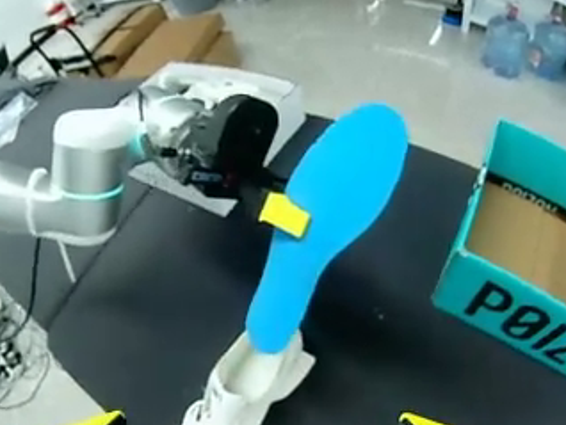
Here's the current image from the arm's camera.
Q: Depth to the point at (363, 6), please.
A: about 2.84 m
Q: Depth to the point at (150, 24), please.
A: about 2.50 m
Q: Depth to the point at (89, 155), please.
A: about 0.40 m
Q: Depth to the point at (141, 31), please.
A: about 2.43 m
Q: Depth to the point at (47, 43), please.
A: about 4.14 m
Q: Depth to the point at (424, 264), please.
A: about 0.57 m
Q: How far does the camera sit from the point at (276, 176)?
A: about 0.40 m
